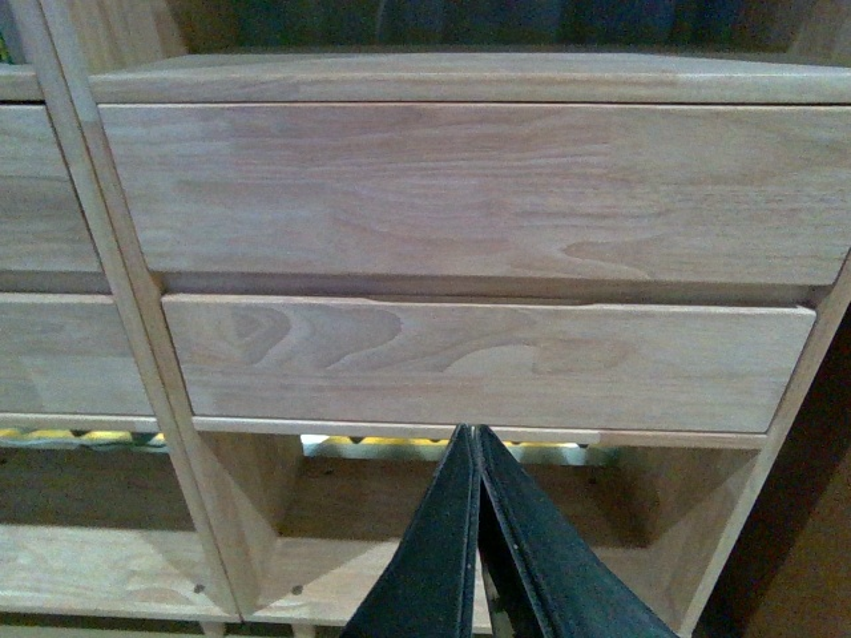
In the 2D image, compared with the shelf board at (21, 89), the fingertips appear lower.
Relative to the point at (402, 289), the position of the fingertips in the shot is lower.
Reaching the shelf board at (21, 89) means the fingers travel 11.4 inches left, 1.1 inches up and 12.6 inches forward.
